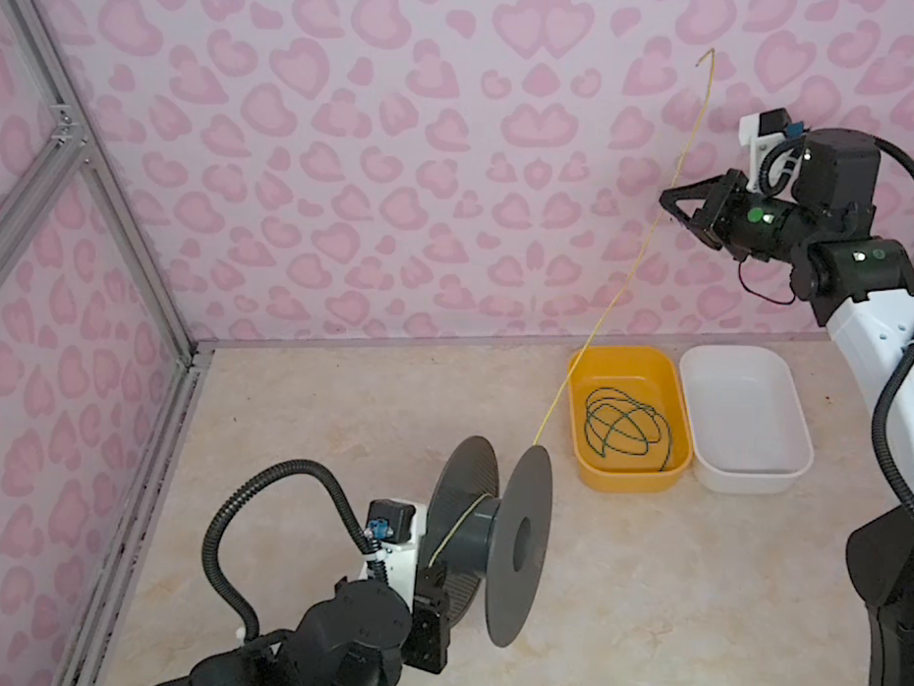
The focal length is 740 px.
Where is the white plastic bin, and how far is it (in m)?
(740, 397), 1.186 m
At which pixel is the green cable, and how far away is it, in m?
(618, 421), 1.108 m
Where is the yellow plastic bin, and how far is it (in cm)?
(630, 428), 111.8 cm
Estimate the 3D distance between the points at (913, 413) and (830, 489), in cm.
51.2
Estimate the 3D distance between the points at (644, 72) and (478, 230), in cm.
31.8
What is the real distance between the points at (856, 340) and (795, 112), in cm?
48.9
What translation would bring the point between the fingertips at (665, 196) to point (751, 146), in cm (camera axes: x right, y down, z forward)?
7.0, -2.9, -7.4
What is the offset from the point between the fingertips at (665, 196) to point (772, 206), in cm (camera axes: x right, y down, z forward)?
8.2, 4.0, -10.3
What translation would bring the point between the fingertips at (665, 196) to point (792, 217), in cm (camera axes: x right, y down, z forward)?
9.4, 5.5, -11.9
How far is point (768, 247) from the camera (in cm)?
72.4
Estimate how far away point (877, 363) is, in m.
0.595
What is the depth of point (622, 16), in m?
0.881
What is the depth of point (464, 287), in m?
1.189
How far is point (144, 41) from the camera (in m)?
0.891
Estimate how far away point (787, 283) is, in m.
1.181
